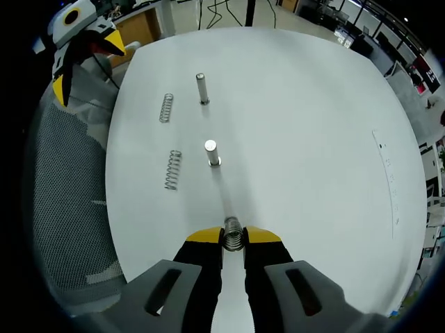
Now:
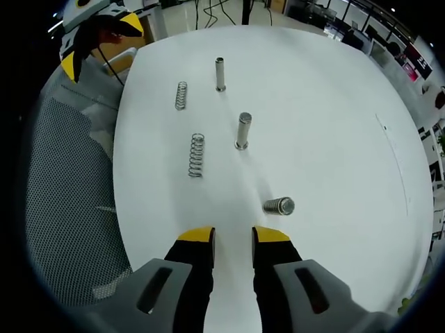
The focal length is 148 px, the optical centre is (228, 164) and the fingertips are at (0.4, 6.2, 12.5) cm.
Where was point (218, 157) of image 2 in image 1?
[192, 173]
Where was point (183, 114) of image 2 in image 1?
[166, 127]
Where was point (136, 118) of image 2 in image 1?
[126, 128]
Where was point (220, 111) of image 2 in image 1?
[201, 125]
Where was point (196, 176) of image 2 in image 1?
[171, 189]
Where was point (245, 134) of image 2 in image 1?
[215, 157]
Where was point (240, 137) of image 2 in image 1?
[211, 158]
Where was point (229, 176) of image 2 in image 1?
[201, 191]
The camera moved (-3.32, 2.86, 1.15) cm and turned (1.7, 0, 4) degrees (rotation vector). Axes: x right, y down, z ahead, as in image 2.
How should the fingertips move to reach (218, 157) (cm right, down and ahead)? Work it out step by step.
Same point in image 1: (192, 173)
Lens distortion: small
Corrected for the turn = (192, 173) rotated by (-1.7, 0, -4) degrees = (193, 180)
Parallax in x = 193 − 218 = -25 px
Pixels from centre = 193 − 228 = -35 px
Depth = (focal length × move right − pixels from centre × move ahead) ÷ parallax = (148 × (-3.32) − (-35) × 1.15) ÷ (-25) = (-491.36 − (-40.25)) ÷ (-25) = -451.11 ÷ (-25) = 18.0 cm
Right of the camera = (x − centre x) × depth ÷ focal length = (218 − 228) × 18.0 ÷ 148 = -1.2 cm
Down from the camera = (y − centre y) × depth ÷ focal length = (157 − 164) × 18.0 ÷ 148 = -0.9 cm
Offset = (right, down, depth) − fingertips = (-1.2, -0.9, 18.0) − (0.4, 6.2, 12.5) = (-1.6, -7.1, 5.5) cm
Would the fingertips close on that exact spot? no
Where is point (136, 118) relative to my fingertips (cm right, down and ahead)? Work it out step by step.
Same point in image 1: (126, 128)
Lens distortion: too large to triangulate
Depth by eye ≈ 19.8 cm
Right of the camera ≈ -15.1 cm
Down from the camera ≈ -7.6 cm
Offset = (right, down, depth) − fingertips = (-15.1, -7.6, 19.8) − (0.4, 6.2, 12.5) = (-15.5, -13.8, 7.3) cm
Would the fingertips close on that exact spot? no
